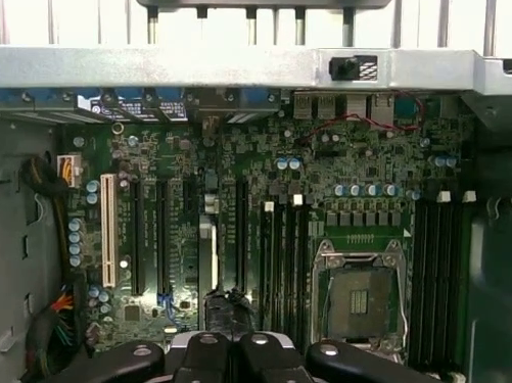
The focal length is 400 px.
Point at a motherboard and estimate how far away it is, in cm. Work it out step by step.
Position in the image: (283, 211)
Endpoints: (70, 216), (416, 227)
Size in pixels = √((416 − 70)² + (227 − 216)²) = 346 px
Actual size ≈ 27.4 cm
Depth = focal length × actual size ÷ size in pixels = 400 × 27.4 ÷ 346 = 31.7 cm
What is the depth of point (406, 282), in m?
0.323
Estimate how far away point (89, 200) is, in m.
0.305
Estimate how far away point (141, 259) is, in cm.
31.4
